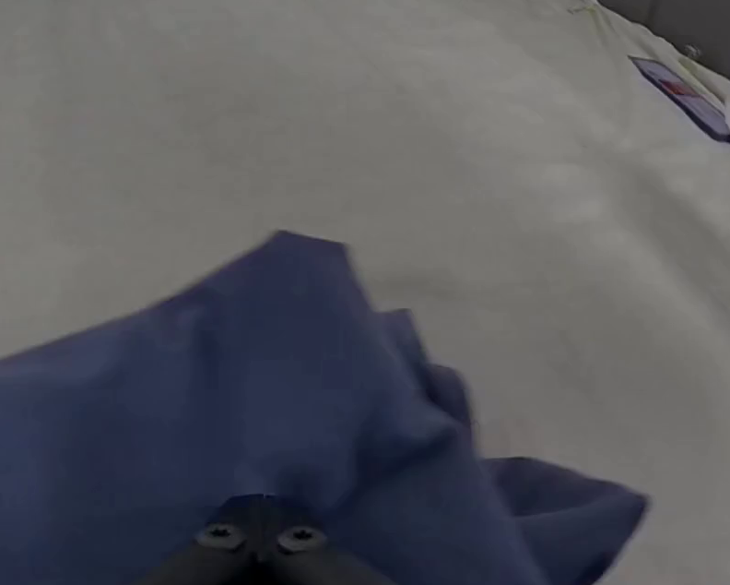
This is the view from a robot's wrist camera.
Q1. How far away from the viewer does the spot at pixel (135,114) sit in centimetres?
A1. 27.2

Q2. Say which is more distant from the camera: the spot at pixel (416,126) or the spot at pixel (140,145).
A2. spot at pixel (416,126)

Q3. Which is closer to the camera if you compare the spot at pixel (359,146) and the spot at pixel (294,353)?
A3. spot at pixel (294,353)

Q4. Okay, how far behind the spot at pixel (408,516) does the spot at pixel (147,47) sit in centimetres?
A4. 21.8

